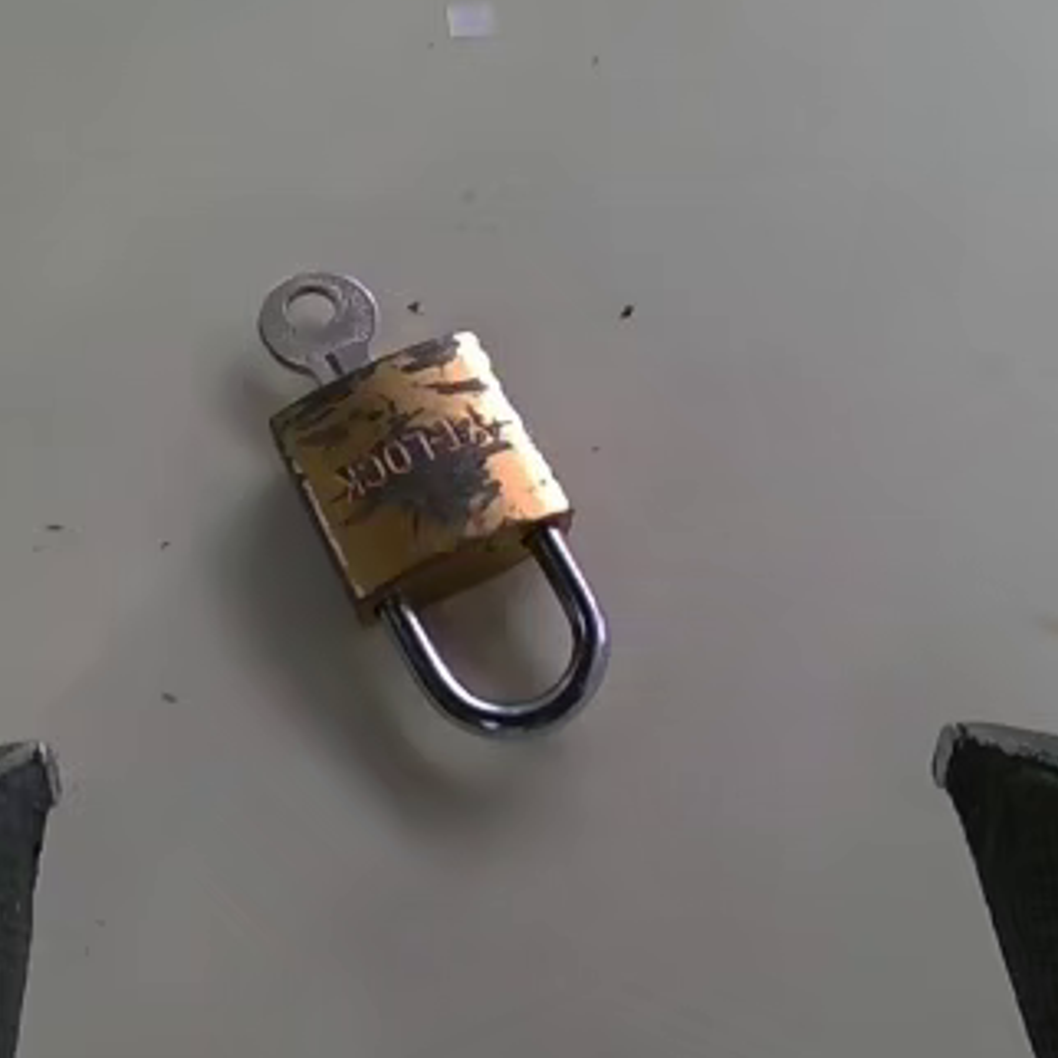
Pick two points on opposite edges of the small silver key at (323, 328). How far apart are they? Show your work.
Real span ~ 1.4 cm
Edge pixels: (261, 328), (376, 328)
Span in the image = 376 - 261 = 115 px
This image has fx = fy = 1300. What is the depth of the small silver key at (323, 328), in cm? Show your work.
Depth = focal length * real span / span in the image = 1300 * 1.4 / 115 = 15.8 cm
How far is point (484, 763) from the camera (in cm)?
13.2
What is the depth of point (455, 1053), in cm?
11.5
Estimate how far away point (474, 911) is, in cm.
12.4
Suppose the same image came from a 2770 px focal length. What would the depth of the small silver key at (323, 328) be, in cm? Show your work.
Depth = focal length * real span / span in the image = 2770 * 1.4 / 115 = 33.7 cm
